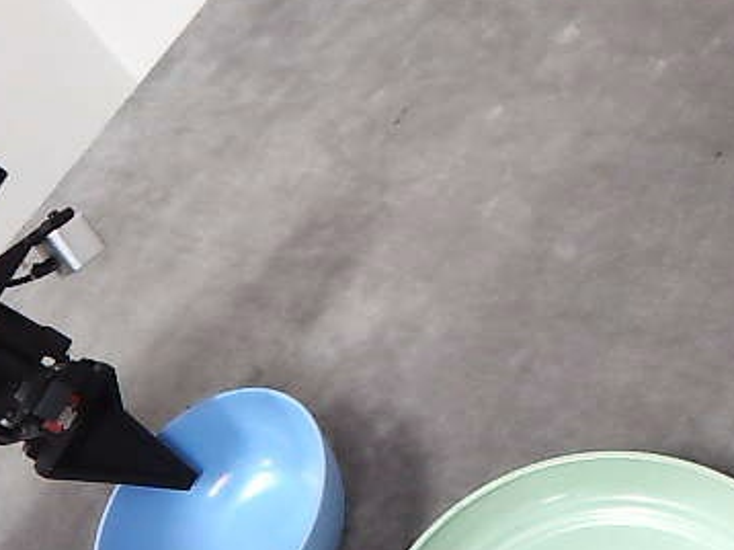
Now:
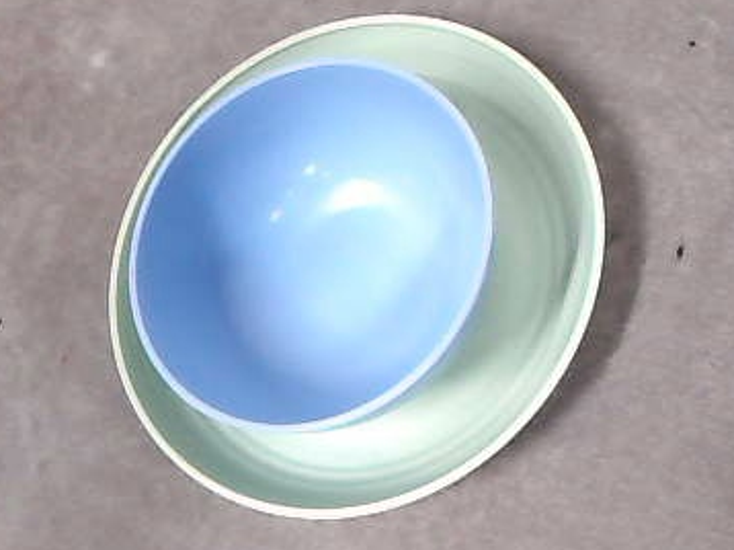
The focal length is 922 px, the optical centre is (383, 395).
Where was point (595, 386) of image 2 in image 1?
out of view
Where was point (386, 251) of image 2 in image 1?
out of view
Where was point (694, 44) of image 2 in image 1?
out of view
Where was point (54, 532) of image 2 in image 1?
out of view
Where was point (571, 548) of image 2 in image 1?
out of view
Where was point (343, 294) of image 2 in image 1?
out of view
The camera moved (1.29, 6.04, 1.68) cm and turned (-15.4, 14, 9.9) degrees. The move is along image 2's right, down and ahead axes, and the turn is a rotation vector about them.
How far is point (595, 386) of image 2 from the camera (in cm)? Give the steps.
Same point in image 1: out of view, so can't triangulate
Depth: about 33.2 cm
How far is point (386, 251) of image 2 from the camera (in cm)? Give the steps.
Same point in image 1: out of view, so can't triangulate
Depth: about 37.1 cm
